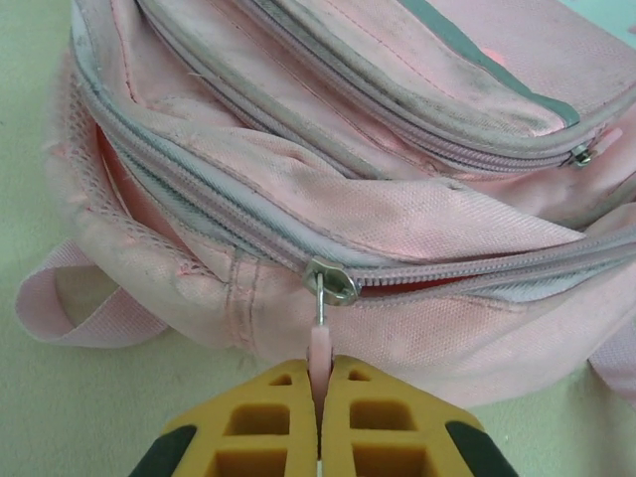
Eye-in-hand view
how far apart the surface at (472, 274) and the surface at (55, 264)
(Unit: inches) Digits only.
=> 6.4
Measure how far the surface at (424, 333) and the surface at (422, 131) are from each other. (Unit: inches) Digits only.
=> 2.8
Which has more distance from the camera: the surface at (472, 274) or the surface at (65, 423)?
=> surface at (65, 423)
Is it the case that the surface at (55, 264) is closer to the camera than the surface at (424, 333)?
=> No
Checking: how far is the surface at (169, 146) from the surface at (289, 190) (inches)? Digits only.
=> 1.4
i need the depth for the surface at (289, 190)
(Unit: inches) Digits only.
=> 4.2
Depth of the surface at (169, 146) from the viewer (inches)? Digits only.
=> 4.1
